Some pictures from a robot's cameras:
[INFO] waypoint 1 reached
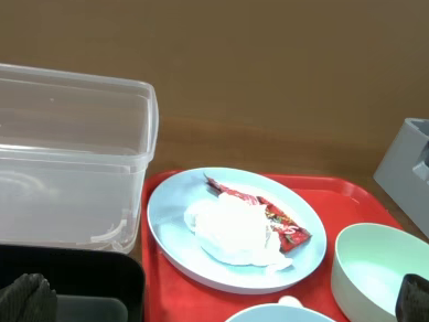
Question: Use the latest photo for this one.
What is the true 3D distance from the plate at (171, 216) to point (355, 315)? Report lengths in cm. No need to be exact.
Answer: 19

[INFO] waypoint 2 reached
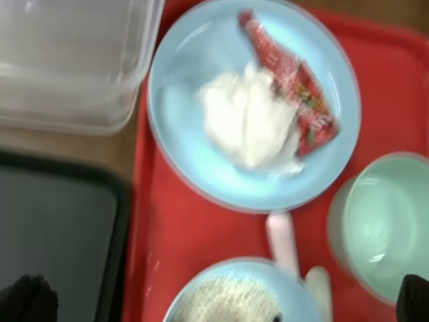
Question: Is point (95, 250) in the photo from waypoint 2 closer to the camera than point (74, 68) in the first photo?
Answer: Yes.

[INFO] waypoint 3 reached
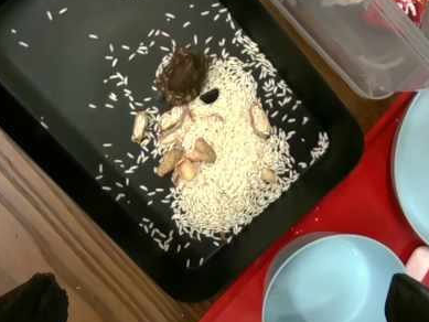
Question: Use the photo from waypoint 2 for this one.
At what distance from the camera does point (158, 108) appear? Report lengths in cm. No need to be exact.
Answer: 29

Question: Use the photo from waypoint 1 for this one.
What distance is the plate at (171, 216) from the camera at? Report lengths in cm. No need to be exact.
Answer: 37

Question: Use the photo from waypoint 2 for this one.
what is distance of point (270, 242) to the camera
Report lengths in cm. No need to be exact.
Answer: 30

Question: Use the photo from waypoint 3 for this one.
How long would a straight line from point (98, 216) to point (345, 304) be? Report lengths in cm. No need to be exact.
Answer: 22

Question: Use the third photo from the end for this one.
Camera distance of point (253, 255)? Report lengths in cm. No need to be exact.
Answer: 34

